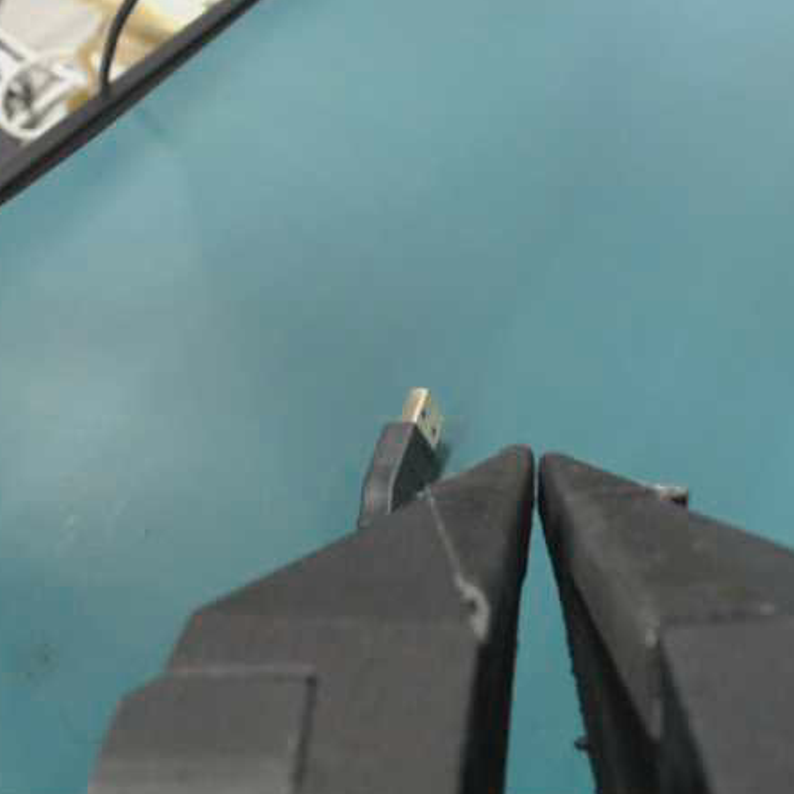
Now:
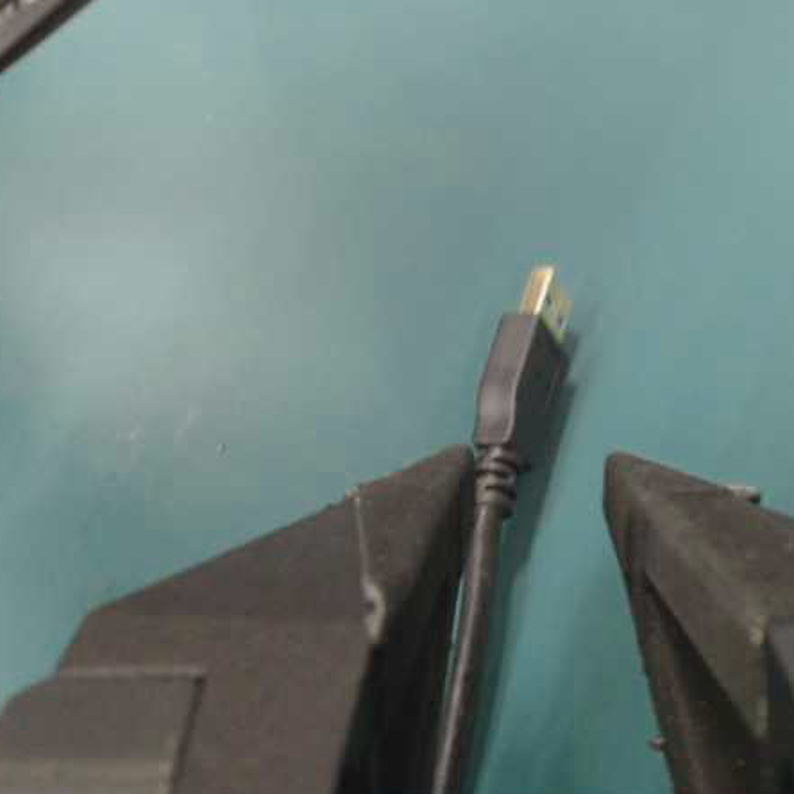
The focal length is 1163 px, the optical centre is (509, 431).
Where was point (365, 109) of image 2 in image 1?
[307, 299]
